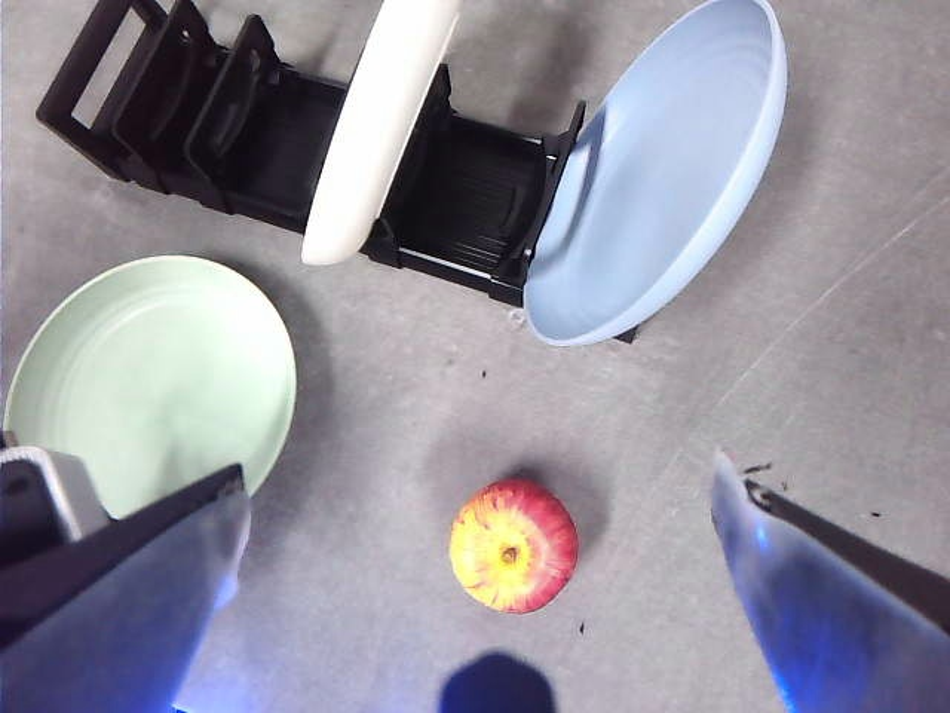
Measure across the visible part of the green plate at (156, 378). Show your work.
True size ≈ 18.2 cm
Edge pixels: (61, 305), (271, 468)
Size in pixels = √((271 − 61)² + (468 − 305)²) = 266 px
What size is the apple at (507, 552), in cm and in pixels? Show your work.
True size ≈ 6.8 cm
Edge pixels: (468, 592), (560, 500)
Size in pixels = √((560 − 468)² + (592 − 500)²) = 130 px
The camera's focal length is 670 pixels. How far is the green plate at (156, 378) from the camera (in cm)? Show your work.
Distance = focal length × true size ÷ size in pixels = 670 × 18.2 ÷ 266 = 45.8 cm
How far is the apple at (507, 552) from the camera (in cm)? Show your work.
Distance = focal length × true size ÷ size in pixels = 670 × 6.8 ÷ 130 = 35.0 cm
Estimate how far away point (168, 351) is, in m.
0.459
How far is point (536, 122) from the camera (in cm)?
48.1
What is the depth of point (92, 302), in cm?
45.4
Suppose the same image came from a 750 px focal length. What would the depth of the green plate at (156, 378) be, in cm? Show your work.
Distance = focal length × true size ÷ size in pixels = 750 × 18.2 ÷ 266 = 51.3 cm
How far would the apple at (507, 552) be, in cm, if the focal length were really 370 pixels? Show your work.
Distance = focal length × true size ÷ size in pixels = 370 × 6.8 ÷ 130 = 19.4 cm
